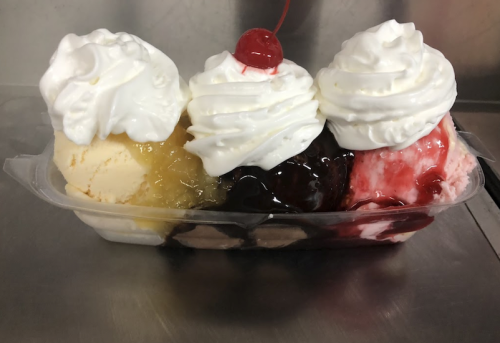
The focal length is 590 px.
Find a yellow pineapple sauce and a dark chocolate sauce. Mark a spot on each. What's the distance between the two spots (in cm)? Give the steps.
Yellow pineapple sauce: pixel (175, 174), depth ≈ 25.7 cm
Dark chocolate sauce: pixel (294, 181), depth ≈ 25.2 cm
Difference across the image ≈ 5.1 cm
Depth difference = 25.7 - 25.2 = 0.5 cm
Distance = √(difference across the image² + depth difference²) = √(5.1² + 0.5²) = 5.1 cm
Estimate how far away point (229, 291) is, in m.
0.273
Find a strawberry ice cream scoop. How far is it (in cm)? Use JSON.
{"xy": [412, 172], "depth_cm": 26.0}
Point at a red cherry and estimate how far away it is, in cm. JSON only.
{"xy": [259, 49], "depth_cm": 25.3}
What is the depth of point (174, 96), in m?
0.251
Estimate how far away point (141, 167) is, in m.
0.252
